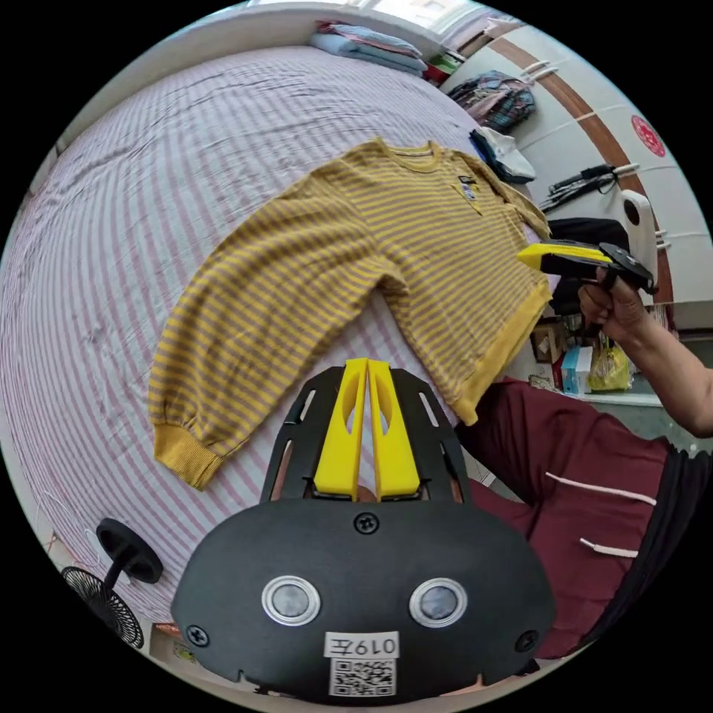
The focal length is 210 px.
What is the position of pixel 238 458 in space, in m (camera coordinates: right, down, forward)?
(-0.133, 0.107, 0.194)

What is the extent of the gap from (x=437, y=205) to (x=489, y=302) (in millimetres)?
193

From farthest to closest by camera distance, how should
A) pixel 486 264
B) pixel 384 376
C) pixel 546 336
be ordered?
pixel 546 336 → pixel 486 264 → pixel 384 376

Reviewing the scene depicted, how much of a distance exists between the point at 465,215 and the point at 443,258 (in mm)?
147

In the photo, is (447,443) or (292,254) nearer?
(447,443)

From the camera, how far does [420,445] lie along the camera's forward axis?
7.3 cm

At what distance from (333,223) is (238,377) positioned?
216 mm

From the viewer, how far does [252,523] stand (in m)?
0.04

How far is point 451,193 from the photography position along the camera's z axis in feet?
0.99

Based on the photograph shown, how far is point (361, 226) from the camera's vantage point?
0.780 feet

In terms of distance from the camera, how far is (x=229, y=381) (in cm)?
18.9

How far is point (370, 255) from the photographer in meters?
0.24

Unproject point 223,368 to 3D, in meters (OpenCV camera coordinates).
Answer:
(-0.137, 0.007, 0.185)

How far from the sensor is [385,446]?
0.07 meters

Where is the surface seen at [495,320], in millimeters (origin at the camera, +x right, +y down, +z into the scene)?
(242, -73, 322)

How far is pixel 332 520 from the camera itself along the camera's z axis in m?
0.05

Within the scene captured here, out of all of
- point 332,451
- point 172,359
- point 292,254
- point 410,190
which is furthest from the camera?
point 410,190

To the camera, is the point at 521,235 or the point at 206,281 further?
the point at 521,235

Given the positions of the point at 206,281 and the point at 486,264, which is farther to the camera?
the point at 486,264

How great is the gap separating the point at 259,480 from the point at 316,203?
13.44 inches

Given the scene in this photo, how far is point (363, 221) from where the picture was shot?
0.787 feet

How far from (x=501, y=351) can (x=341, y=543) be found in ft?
1.27

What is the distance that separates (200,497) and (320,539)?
24.9 cm
